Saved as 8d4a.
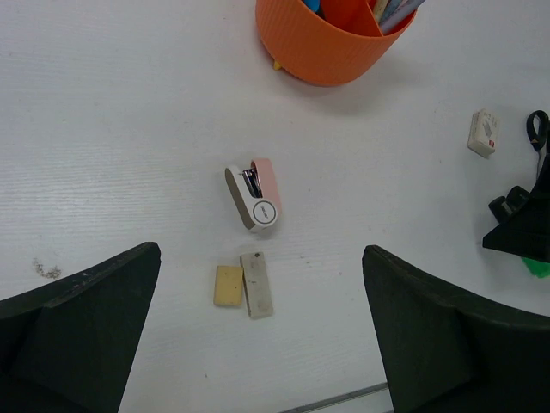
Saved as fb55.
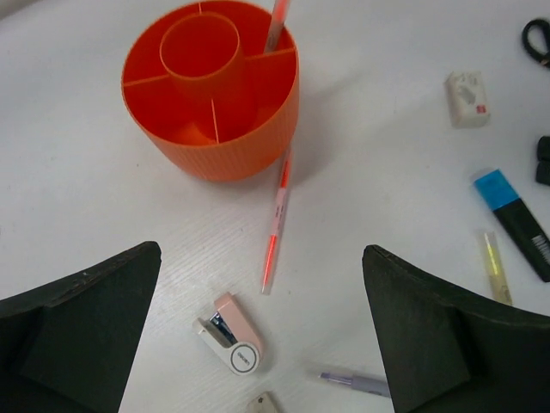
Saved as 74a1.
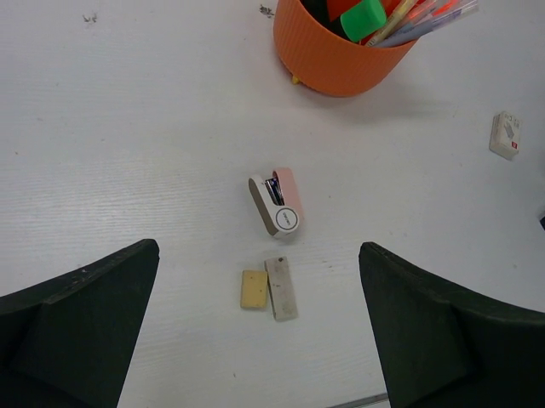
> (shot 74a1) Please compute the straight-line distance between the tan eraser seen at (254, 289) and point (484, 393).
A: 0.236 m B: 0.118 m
A
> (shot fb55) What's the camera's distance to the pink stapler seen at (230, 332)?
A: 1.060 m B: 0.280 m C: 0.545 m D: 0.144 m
B
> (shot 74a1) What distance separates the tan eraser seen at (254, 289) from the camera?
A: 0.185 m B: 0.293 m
B
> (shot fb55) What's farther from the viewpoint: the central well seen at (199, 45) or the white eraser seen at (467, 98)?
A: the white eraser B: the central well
A
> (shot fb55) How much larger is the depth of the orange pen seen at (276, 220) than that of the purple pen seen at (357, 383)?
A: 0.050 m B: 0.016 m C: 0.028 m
A
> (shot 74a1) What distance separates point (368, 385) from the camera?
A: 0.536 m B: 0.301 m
B
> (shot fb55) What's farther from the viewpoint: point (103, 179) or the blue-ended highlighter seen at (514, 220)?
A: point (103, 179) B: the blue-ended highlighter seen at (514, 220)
A
